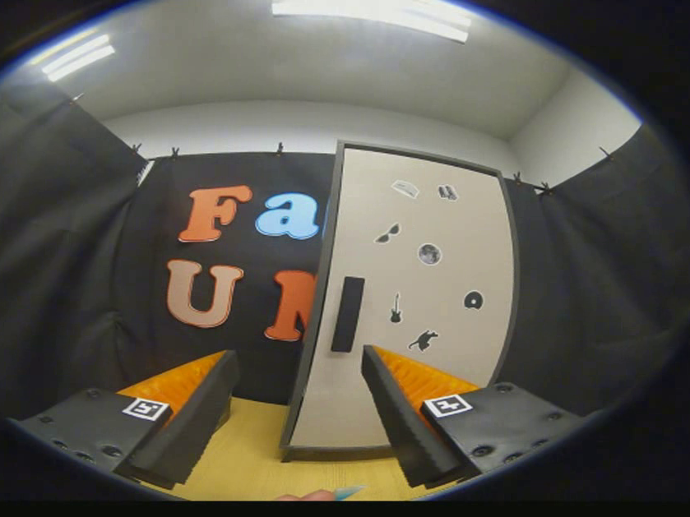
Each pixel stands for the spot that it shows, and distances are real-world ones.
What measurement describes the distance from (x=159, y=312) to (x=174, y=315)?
9.7 centimetres

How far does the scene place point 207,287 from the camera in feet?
3.476

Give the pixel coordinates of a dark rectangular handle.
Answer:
(348, 315)

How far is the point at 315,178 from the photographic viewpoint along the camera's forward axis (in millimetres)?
1310

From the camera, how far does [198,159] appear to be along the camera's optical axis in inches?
52.77

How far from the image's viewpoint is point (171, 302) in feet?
3.376

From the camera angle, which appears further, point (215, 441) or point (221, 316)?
point (221, 316)

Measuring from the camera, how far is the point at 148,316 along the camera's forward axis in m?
1.016

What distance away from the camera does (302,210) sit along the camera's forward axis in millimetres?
1229

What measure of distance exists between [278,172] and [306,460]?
4.633ft

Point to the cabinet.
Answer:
(417, 298)

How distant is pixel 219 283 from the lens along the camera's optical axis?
3.494 feet

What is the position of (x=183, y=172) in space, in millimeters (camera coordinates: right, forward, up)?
(-921, 1297, 594)

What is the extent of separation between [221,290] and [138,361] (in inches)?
25.05

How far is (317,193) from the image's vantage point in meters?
1.277

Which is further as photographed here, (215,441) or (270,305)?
(270,305)

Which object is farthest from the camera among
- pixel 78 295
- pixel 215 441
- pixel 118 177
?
pixel 118 177

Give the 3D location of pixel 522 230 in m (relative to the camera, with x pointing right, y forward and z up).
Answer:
(0.992, 1.243, 0.173)

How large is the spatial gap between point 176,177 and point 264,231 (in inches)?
28.95

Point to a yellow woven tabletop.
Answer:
(252, 463)
